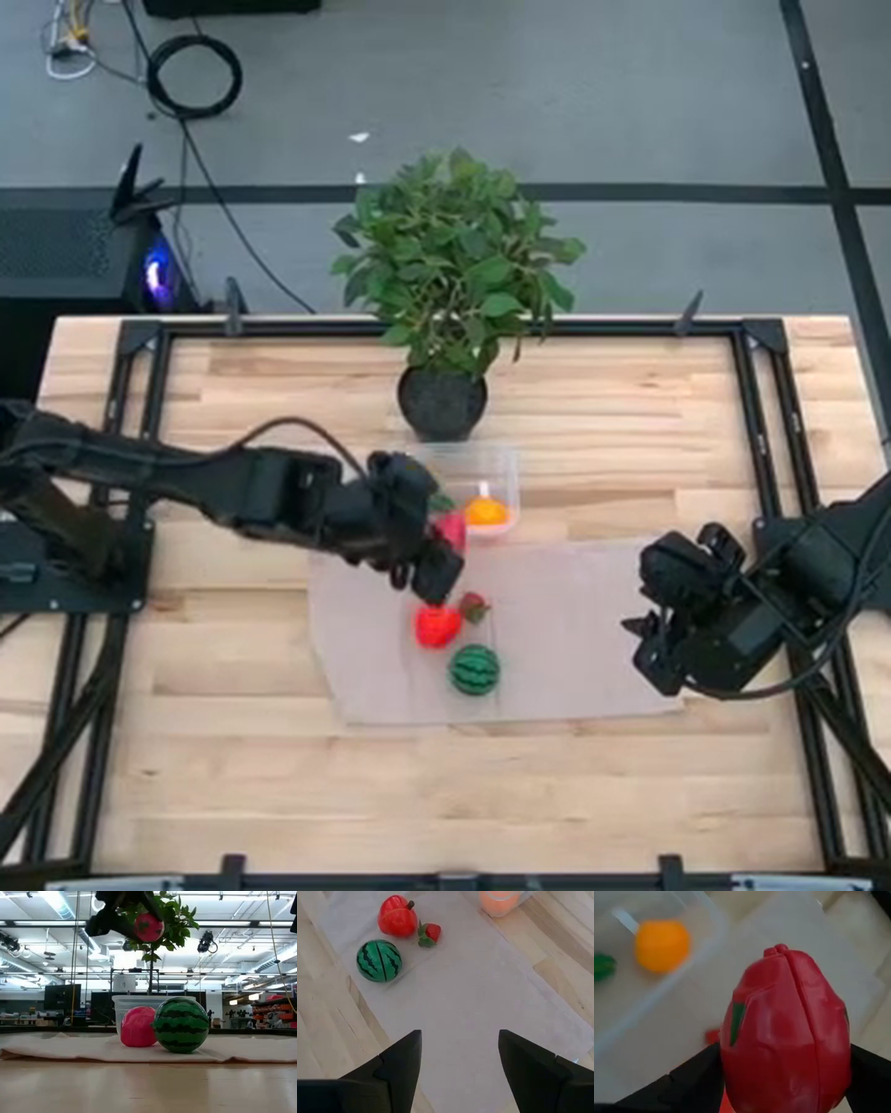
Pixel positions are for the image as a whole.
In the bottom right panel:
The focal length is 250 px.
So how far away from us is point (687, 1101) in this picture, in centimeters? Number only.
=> 6.5
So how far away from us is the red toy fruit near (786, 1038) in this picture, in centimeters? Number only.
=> 7.3
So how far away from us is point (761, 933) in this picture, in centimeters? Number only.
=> 34.6
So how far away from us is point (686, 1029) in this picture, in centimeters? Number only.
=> 28.0
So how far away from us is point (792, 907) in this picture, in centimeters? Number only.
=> 37.8
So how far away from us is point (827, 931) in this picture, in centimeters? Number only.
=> 39.9
